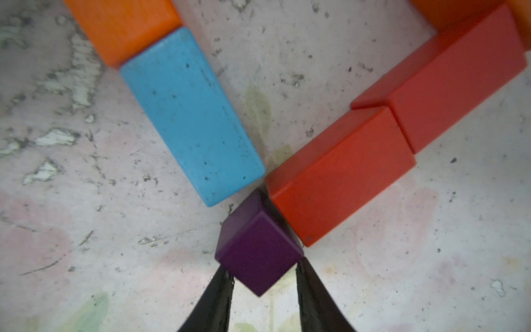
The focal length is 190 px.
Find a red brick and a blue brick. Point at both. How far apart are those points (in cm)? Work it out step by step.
Red brick: pixel (339, 178), depth ≈ 7.8 cm
Blue brick: pixel (189, 115), depth ≈ 6.9 cm
Gap in the image plane ≈ 6.3 cm
Depth gap = 7.8 − 6.9 = 0.9 cm
Distance = √(gap in the image plane² + depth gap²) = √(6.3² + 0.9²) = 6.4 cm
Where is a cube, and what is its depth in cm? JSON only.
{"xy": [258, 247], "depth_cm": 8.1}
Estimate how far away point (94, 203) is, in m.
0.100
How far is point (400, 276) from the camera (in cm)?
12.8
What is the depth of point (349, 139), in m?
0.076
